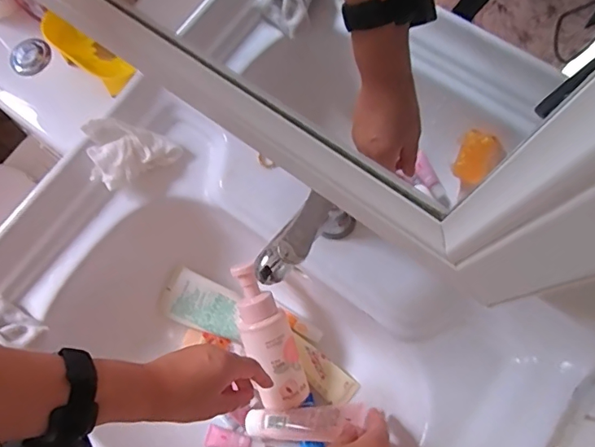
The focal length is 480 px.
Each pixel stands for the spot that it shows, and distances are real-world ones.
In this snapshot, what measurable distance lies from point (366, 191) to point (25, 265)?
0.484m

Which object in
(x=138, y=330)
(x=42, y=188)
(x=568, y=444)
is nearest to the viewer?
(x=568, y=444)

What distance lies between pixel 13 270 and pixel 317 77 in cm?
47.3

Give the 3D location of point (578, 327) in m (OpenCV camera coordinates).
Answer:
(0.283, 0.105, 0.502)

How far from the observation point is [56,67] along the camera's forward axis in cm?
73.8

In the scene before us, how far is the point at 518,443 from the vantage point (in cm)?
48.5

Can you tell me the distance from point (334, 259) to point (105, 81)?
0.362 meters

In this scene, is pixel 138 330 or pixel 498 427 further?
pixel 138 330

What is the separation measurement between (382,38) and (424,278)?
9.64 inches

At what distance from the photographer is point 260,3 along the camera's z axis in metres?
0.652

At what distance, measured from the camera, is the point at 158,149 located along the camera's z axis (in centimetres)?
58.7

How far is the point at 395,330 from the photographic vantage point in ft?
1.772

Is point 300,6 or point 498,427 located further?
point 300,6

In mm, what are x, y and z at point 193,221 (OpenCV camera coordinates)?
(-137, -3, 628)

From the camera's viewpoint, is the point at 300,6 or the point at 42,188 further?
the point at 300,6

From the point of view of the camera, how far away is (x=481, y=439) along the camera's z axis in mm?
504

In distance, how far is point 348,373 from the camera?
62.2 centimetres

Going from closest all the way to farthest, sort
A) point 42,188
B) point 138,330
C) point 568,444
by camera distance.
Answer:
point 568,444, point 42,188, point 138,330

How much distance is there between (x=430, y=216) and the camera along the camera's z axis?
0.730 ft

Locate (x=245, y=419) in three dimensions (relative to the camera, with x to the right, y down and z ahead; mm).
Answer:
(-66, 248, 606)

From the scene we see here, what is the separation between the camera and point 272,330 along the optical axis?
0.575m

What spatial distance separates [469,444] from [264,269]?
11.34 inches

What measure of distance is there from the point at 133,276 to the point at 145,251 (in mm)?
36
